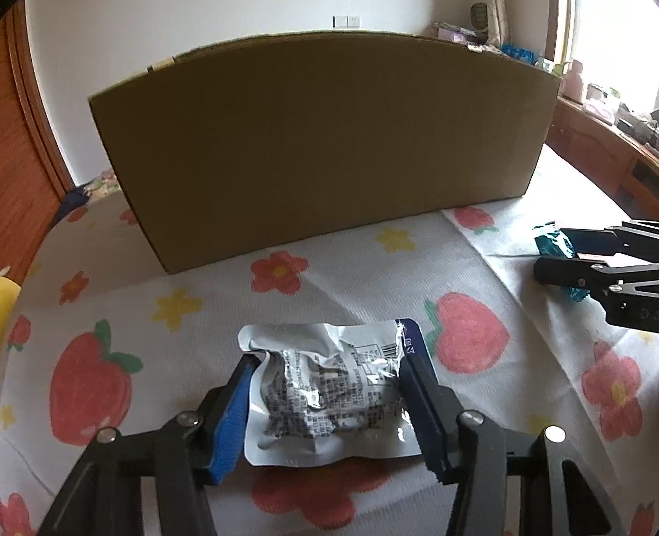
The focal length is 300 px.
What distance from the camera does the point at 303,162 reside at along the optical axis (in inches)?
5.83

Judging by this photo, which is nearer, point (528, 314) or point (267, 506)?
point (267, 506)

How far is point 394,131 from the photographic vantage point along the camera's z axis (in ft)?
0.488

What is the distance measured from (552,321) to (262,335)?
16.2cm

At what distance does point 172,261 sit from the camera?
16.5 cm

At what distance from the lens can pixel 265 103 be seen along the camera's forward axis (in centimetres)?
11.8

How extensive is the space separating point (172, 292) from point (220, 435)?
4.70 inches

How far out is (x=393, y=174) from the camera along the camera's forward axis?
0.564ft

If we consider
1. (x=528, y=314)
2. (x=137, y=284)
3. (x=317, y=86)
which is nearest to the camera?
(x=317, y=86)

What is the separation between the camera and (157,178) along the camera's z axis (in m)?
0.125

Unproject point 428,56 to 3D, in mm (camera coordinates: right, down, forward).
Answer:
(50, -109, 117)

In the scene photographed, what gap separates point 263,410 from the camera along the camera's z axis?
0.318 feet

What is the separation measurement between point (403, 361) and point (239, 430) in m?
0.063

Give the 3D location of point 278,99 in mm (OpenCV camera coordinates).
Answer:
(-23, -77, 118)

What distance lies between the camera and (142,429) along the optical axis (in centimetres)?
10.4

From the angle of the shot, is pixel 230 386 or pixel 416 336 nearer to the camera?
pixel 230 386

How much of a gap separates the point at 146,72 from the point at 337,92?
0.088 meters

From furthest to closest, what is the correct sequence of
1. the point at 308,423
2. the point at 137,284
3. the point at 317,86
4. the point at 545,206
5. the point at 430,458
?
the point at 545,206
the point at 137,284
the point at 317,86
the point at 308,423
the point at 430,458

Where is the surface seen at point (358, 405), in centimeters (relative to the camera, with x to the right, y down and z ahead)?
(1.0, 4.9, 9.7)

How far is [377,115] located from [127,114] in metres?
0.122

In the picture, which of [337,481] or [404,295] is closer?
[337,481]

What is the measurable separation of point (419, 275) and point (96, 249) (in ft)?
0.845

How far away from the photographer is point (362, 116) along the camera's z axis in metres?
0.137
